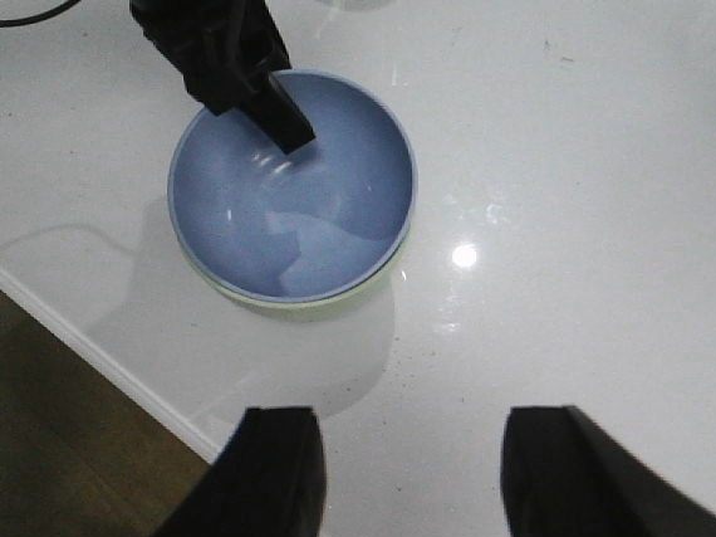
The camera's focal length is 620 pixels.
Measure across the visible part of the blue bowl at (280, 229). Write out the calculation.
Physical size: about 13.4 cm
Edges: (182, 248), (405, 137)
Size in pixels = sqrt((405 - 182)^2 + (248 - 137)^2) = 249 px
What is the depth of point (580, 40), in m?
0.51
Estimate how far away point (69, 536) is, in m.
0.99
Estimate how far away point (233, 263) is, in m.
0.36
